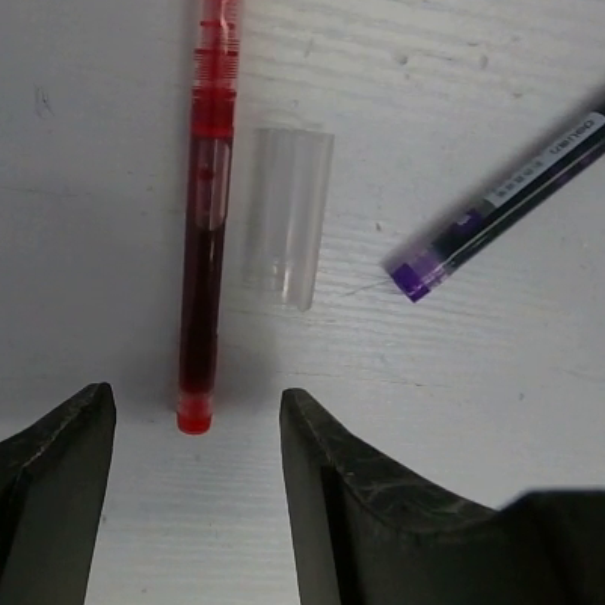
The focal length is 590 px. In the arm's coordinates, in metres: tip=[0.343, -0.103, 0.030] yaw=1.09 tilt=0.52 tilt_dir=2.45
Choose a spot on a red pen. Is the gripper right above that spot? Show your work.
Red pen: pixel (216, 55)
Going straight down, the gripper lands at: (194, 393)
Gap right in the image ≈ 0.005 m
Gap up in the image ≈ 0.079 m
Image right, in the arm's axes = (cos(yaw), sin(yaw)) = (cos(1.09), sin(1.09)) = (0.462, 0.887)
Image up, in the arm's axes = (-sin(yaw), cos(yaw)) = (-0.887, 0.462)
Move = gap right * image right + gap up * image up = 0.005 * (0.462, 0.887) + 0.079 * (-0.887, 0.462) = (-0.068, 0.041) m
Target = tip + move = (0.343, -0.103) + (-0.068, 0.041) = (0.275, -0.062) m
Length of the move = sqrt((-0.068)^2 + 0.041^2) = 0.079 m
Lined up (within 0.02 m)? 0.079 >= 0.02, so no
